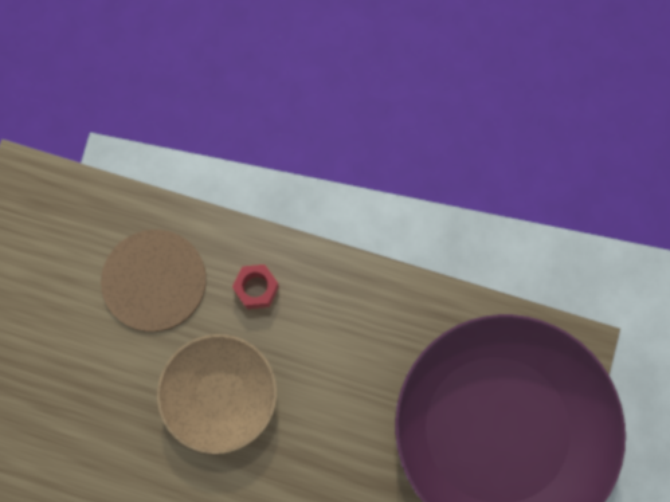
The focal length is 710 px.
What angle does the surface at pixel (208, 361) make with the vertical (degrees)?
54 deg.
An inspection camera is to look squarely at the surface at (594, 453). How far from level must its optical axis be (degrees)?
45 deg.
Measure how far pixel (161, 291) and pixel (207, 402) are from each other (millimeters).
98 millimetres.
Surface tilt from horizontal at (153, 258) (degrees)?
0 deg.
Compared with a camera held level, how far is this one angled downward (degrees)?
73 deg.
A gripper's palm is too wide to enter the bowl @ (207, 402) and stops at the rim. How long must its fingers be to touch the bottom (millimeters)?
24 millimetres.
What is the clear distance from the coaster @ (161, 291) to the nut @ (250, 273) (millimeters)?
24 millimetres.
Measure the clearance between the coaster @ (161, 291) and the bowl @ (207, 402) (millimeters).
30 millimetres.
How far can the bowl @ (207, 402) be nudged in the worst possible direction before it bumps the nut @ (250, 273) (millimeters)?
29 millimetres.
